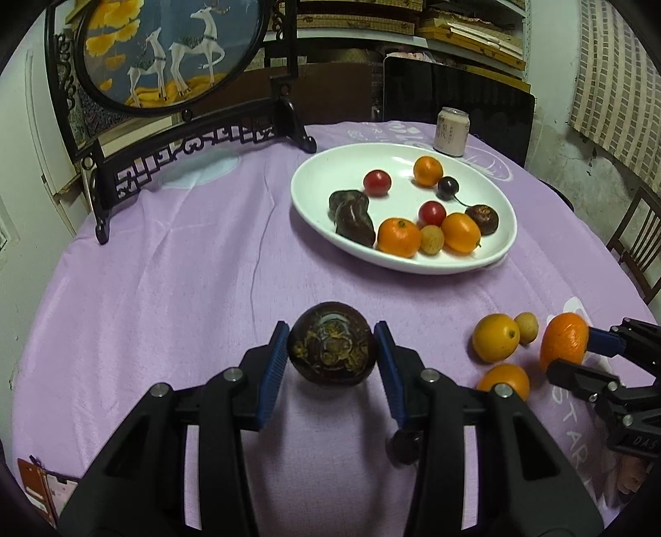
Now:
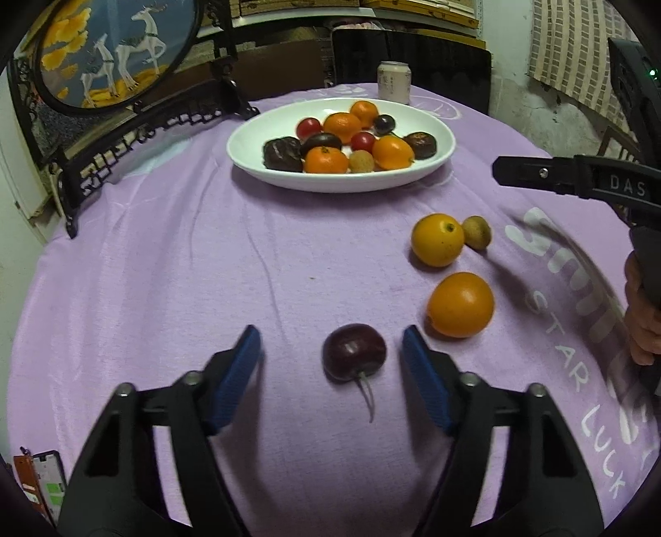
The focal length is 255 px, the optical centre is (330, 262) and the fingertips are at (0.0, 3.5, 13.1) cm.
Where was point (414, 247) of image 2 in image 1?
[476, 344]
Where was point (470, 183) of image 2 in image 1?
[521, 264]
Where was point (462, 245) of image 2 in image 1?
[517, 345]
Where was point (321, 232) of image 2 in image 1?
[389, 313]
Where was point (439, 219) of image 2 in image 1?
[503, 323]
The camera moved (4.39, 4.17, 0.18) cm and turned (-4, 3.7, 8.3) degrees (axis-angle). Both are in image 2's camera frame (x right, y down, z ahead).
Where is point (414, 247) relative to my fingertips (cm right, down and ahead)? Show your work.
Match in image 1: (476, 344)
Lens distortion: too large to triangulate
Depth by eye ≈ 15.5 cm
Right of the camera ≈ 5.3 cm
Down from the camera ≈ -0.9 cm
Offset = (right, down, depth) − fingertips = (5.3, -0.9, 15.5) − (0.0, 3.5, 13.1) = (5.3, -4.4, 2.4) cm
Would closing now pinch that exact spot? no
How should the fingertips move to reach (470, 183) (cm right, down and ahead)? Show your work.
Match in image 1: (521, 264)
Lens distortion: too large to triangulate
Depth by eye ≈ 22.8 cm
Right of the camera ≈ 14.6 cm
Down from the camera ≈ -8.2 cm
Offset = (right, down, depth) − fingertips = (14.6, -8.2, 22.8) − (0.0, 3.5, 13.1) = (14.6, -11.7, 9.7) cm
Would closing now pinch that exact spot? no
